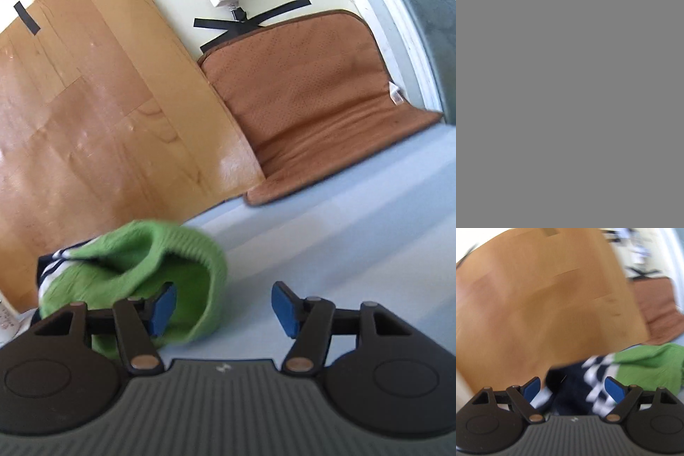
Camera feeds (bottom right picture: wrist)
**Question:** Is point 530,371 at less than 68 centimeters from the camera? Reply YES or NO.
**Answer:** YES.

